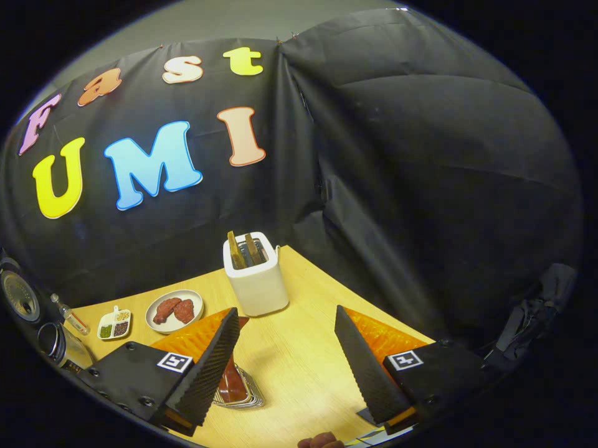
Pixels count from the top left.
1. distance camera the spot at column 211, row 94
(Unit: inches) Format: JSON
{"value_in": 24.1}
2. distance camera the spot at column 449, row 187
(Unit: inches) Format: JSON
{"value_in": 18.7}
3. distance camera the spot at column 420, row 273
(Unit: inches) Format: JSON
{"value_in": 24.8}
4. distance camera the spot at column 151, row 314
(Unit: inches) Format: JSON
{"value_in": 15.8}
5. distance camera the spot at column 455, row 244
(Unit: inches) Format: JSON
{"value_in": 19.7}
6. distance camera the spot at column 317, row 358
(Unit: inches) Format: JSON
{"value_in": 11.4}
